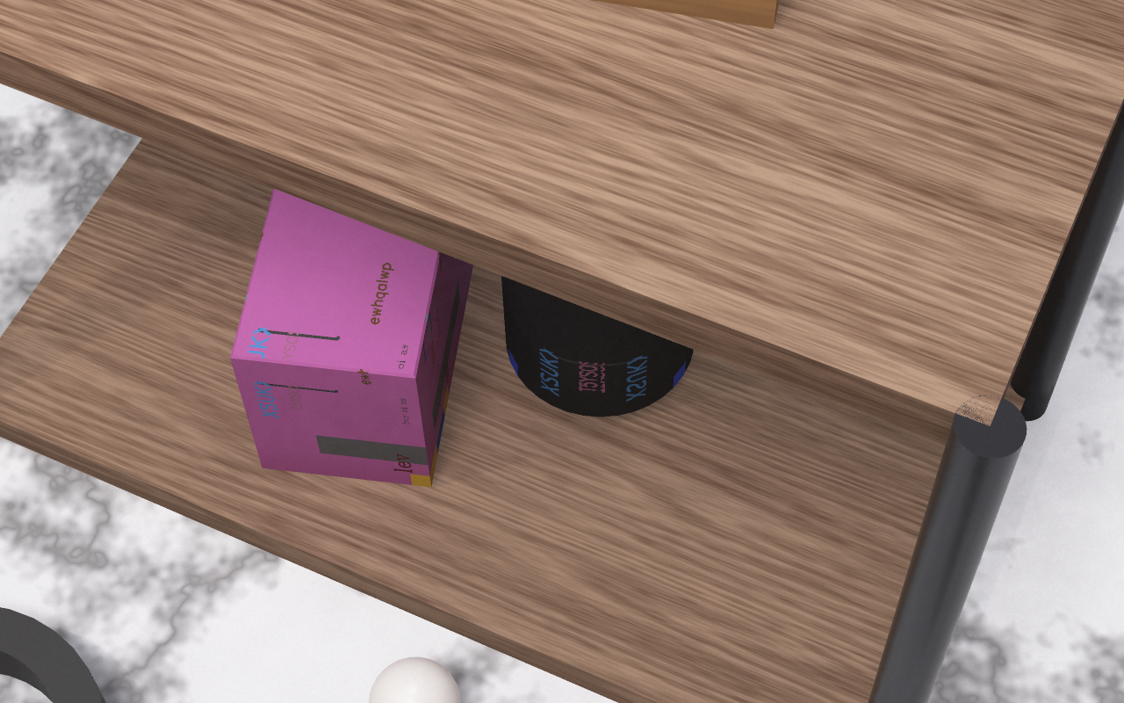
How much greater is the camera distance to the surface at 347,398 than to the surface at 820,264? 7.6in
distance from camera to the surface at 142,428? 28.9in
Give the depth of the surface at 654,382 relative to the camera. 28.2in
Give me the range from the camera to the surface at 129,247. 30.5in
depth from camera for the surface at 597,340 26.9in
Is the surface at 780,444 less than 40in away from where the picture was taken? Yes
Next, the distance between the surface at 129,247 and the surface at 654,382. 8.3in
